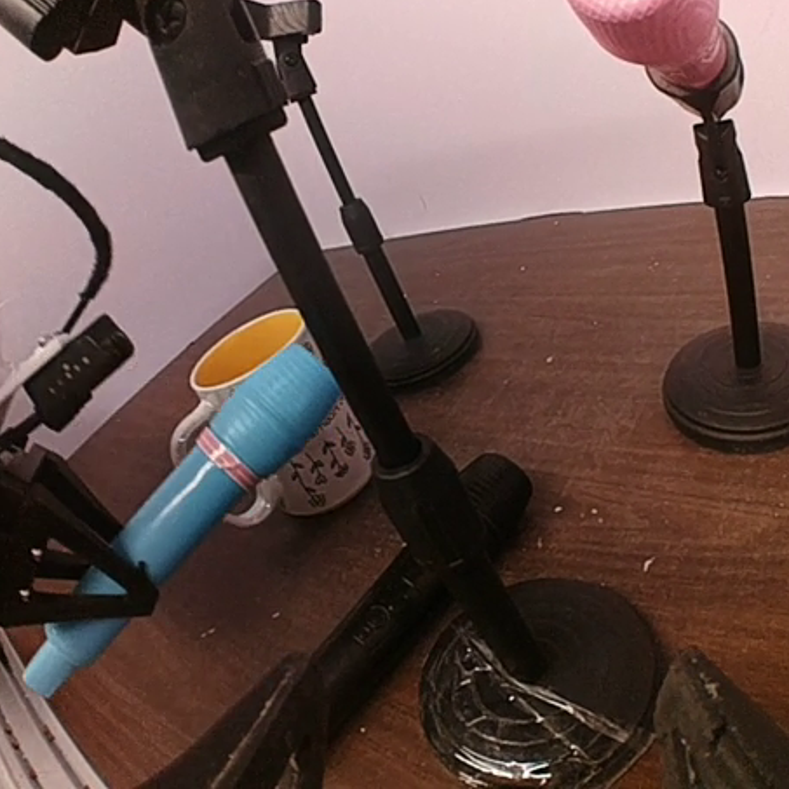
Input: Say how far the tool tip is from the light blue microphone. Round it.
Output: Around 8 inches.
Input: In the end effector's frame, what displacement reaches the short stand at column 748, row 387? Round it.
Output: 6 inches to the right, 2 inches down and 9 inches forward.
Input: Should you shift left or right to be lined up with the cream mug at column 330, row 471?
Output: Left.
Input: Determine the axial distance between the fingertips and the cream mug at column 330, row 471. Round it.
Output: Around 10 inches.
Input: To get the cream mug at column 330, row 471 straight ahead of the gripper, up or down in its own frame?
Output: Down.
